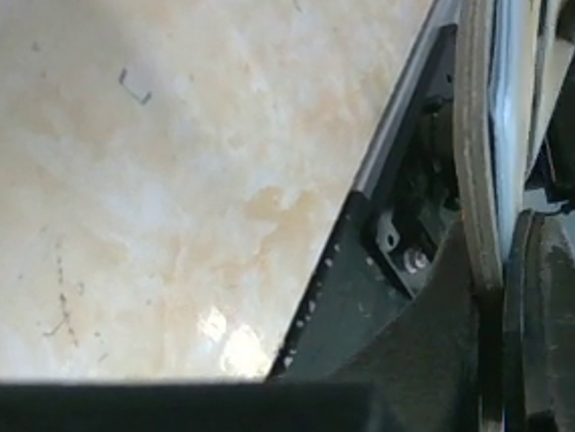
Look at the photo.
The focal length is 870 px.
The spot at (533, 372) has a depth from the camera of 3 inches.
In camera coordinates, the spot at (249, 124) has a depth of 15 inches.
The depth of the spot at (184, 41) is 14 inches.
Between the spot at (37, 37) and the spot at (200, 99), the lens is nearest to the spot at (37, 37).
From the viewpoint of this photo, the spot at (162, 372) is 13 inches away.
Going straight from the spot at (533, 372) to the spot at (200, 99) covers 12 inches.
